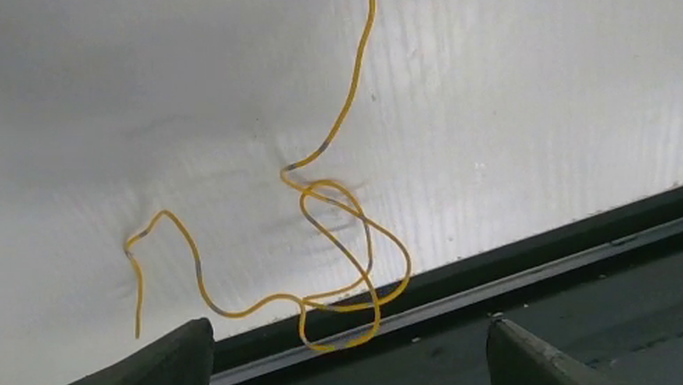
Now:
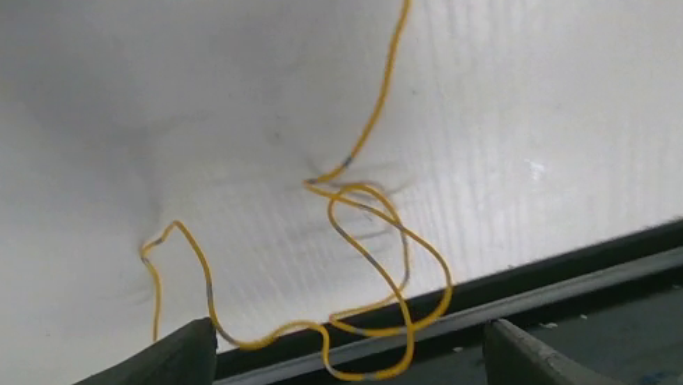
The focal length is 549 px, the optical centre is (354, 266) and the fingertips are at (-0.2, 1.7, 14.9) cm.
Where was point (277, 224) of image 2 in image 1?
[253, 218]
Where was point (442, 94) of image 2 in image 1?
[397, 100]
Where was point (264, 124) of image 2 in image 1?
[244, 124]
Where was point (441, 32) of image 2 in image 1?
[395, 47]
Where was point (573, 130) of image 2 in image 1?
[508, 134]
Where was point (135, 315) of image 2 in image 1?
[117, 310]
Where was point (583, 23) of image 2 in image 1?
[512, 41]
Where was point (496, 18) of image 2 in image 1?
[441, 36]
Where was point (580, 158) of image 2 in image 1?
[515, 159]
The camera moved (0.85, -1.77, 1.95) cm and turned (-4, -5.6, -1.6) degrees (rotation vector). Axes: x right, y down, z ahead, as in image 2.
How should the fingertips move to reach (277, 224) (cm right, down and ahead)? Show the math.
In image 1: (253, 218)
Lens distortion: small
With the camera's turn undone = (253, 218) rotated by (4, 5.6, 1.6) degrees = (309, 178)
Disparity in y = 178 - 224 = -46 px
Pixels from centre = 178 - 266 = -88 px
Depth = (focal length * move down - pixels from centre * move ahead) / disparity = (549 * (-1.77) - (-88) * 1.95) / (-46) = (-971.73 - (-171.6)) / (-46) = -800.13 / (-46) = 17.4 cm
Right of the camera = (x - centre x) * depth / focal length = (277 - 354) * 17.4 / 549 = -2.4 cm
Down from the camera = (y - centre y) * depth / focal length = (224 - 266) * 17.4 / 549 = -1.3 cm
Offset = (right, down, depth) - fingertips = (-2.4, -1.3, 17.4) - (-0.2, 1.7, 14.9) = (-2.2, -3.0, 2.5) cm
Between the fingers? no
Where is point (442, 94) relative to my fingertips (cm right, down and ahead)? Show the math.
In image 1: (397, 100)
Lens distortion: small
With the camera's turn undone = (397, 100) rotated by (4, 5.6, 1.6) degrees = (459, 57)
Disparity in y = 57 - 94 = -37 px
Pixels from centre = 57 - 266 = -209 px
Depth = (focal length * move down - pixels from centre * move ahead) / disparity = (549 * (-1.77) - (-209) * 1.95) / (-37) = (-971.73 - (-407.55)) / (-37) = -564.18 / (-37) = 15.2 cm
Right of the camera = (x - centre x) * depth / focal length = (442 - 354) * 15.2 / 549 = 2.4 cm
Down from the camera = (y - centre y) * depth / focal length = (94 - 266) * 15.2 / 549 = -4.8 cm
Offset = (right, down, depth) - fingertips = (2.4, -4.8, 15.2) - (-0.2, 1.7, 14.9) = (2.6, -6.5, 0.3) cm
Between the fingers? no
